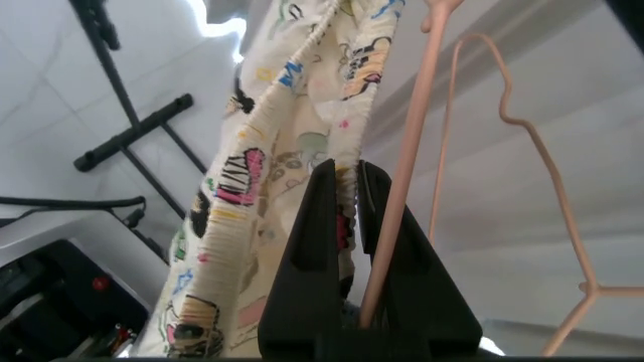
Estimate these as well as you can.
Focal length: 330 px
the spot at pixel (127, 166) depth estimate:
100 cm.
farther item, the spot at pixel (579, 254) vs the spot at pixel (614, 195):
The spot at pixel (579, 254).
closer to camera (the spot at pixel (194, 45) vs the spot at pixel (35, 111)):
The spot at pixel (35, 111).
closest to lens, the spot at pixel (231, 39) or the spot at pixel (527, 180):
The spot at pixel (527, 180).
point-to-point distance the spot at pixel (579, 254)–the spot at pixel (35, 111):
148 cm.
